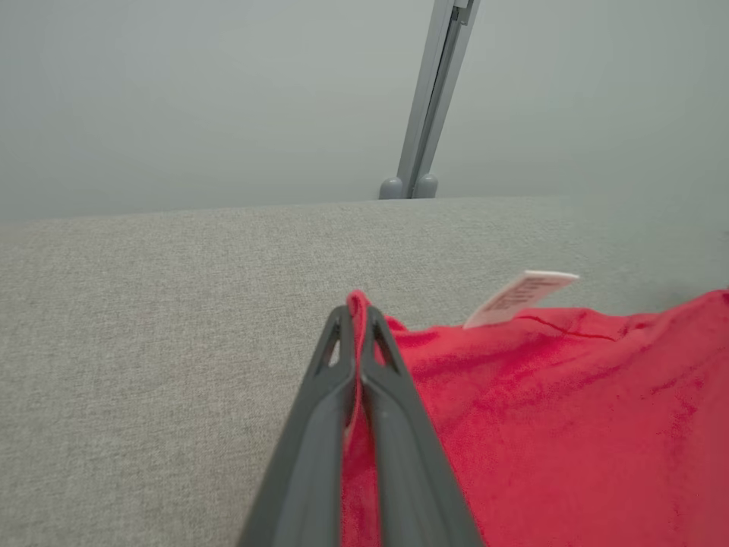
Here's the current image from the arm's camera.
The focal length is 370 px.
From this vantage point, how far off is point (x=30, y=447), in cm?
15.0
What's the straight distance from point (x=506, y=369) over to point (x=162, y=227), in cm?
25.9
i need the depth for point (x=574, y=358)
Give it in cm.
19.2
Does point (x=541, y=356) lie farther from the camera than point (x=162, y=227)?
No
How far is point (x=673, y=327) from me, looking through this camera, in cm?
21.5
